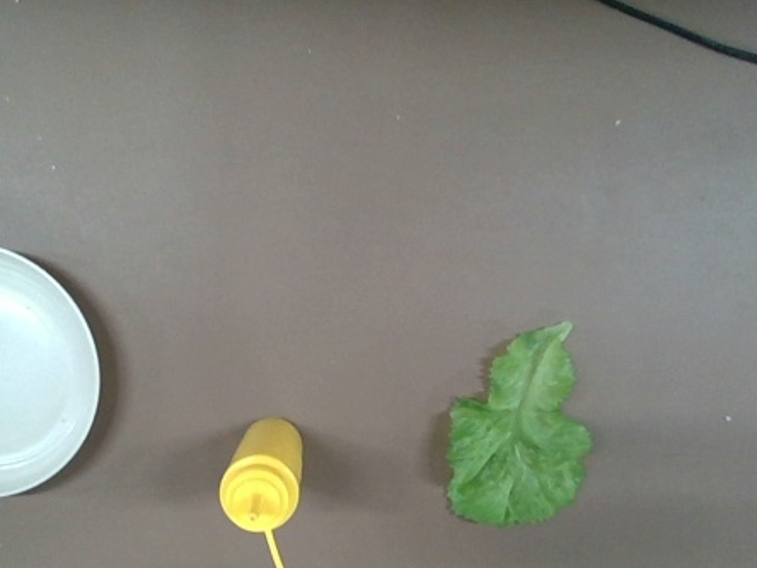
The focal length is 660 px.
- Can you tell me if the lettuce leaf is narrow enough for a gripper that opens to 20 cm?
- yes
- To reach the lettuce leaf, does the yellow squeeze bottle need to go left or right, judging by the image?
- right
